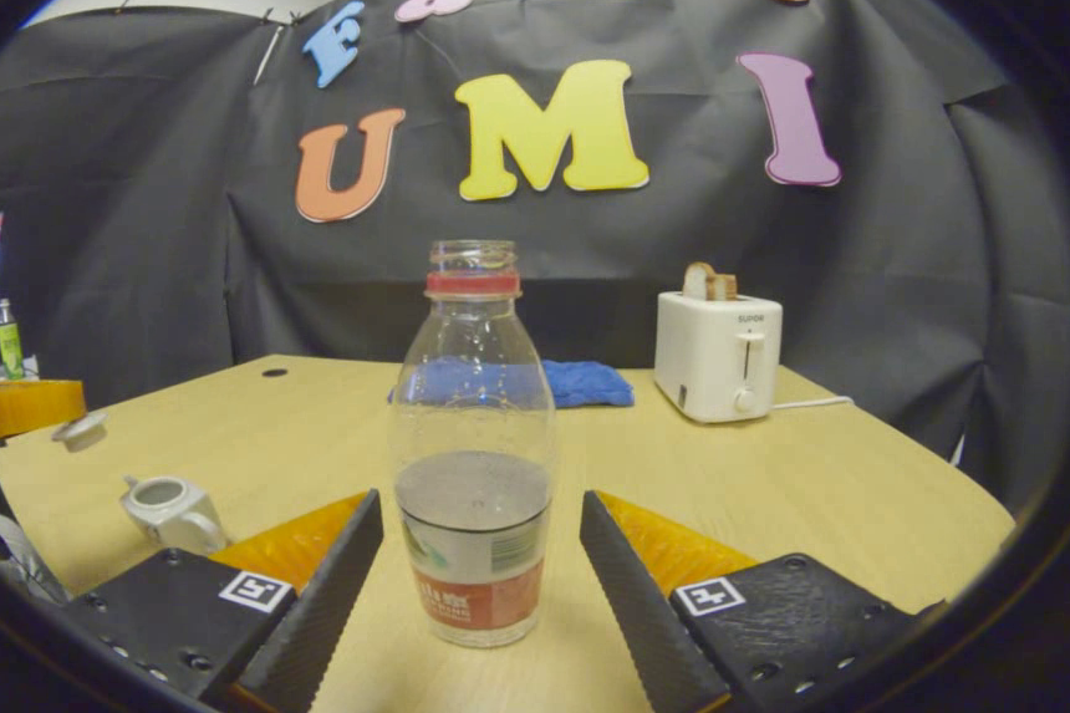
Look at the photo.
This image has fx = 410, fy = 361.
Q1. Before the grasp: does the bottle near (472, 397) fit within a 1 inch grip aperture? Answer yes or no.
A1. no

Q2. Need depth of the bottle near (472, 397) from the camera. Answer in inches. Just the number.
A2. 5.4

